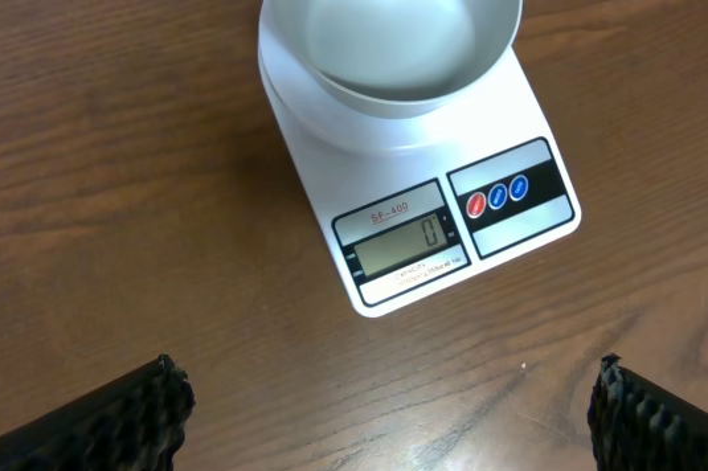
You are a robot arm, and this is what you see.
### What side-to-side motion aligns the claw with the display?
15 millimetres to the right.

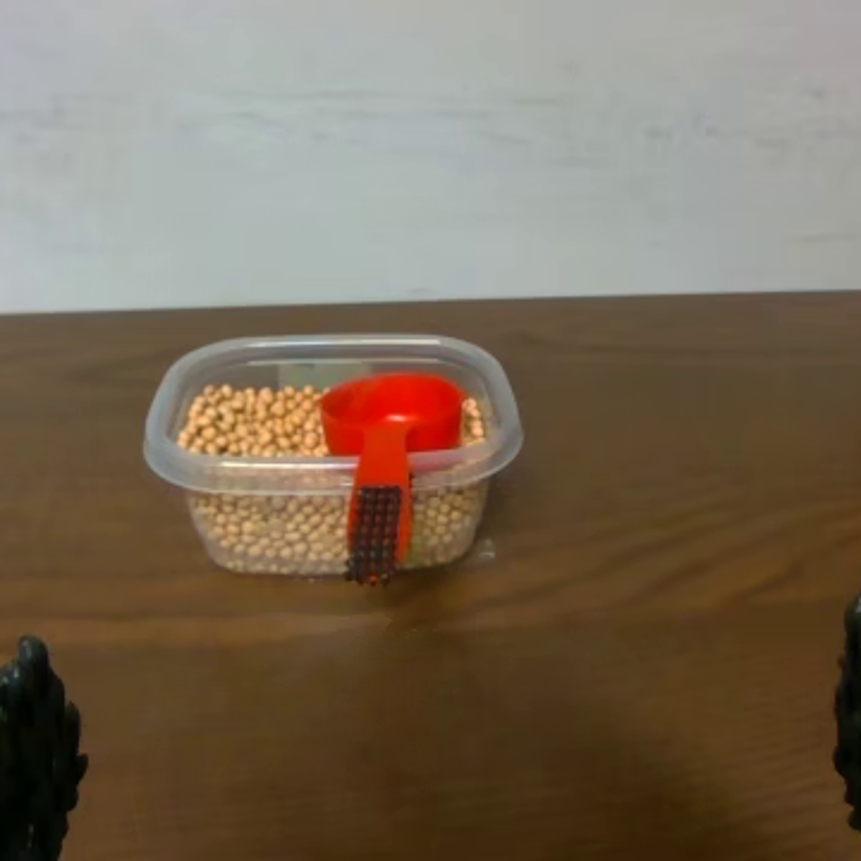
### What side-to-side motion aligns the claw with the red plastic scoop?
19 millimetres to the left.

